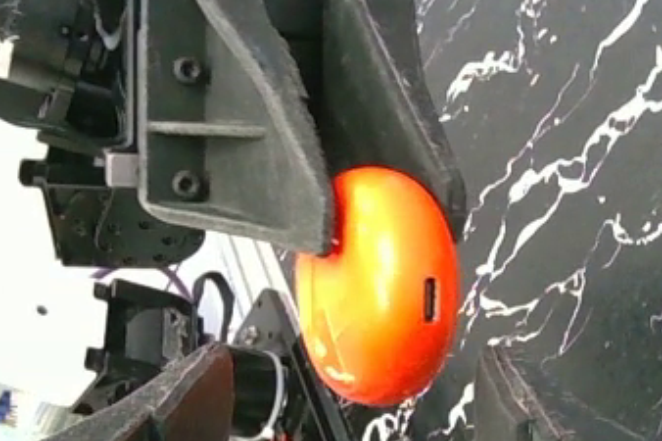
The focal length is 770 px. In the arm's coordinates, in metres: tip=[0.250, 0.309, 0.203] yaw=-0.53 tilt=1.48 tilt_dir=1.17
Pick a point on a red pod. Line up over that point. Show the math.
Red pod: pixel (378, 300)
Going straight down, the gripper lands at: (353, 356)
Offset right in the image ~ 0.012 m
Offset up in the image ~ 0.007 m
Image right, in the arm's axes = (cos(yaw), sin(yaw)) = (cos(-0.53), sin(-0.53)) = (0.863, -0.506)
Image up, in the arm's axes = (-sin(yaw), cos(yaw)) = (0.506, 0.863)
Move = offset right * image right + offset up * image up = 0.012 * (0.863, -0.506) + 0.007 * (0.506, 0.863) = (0.014, 0.000) m
Target = tip + move = (0.250, 0.309) + (0.014, 0.000) = (0.264, 0.309) m
Length of the move = sqrt(0.014**2 + 0.000**2) = 0.014 m
Lined up before the move (within 0.02 m)? 0.014 < 0.02, so yes
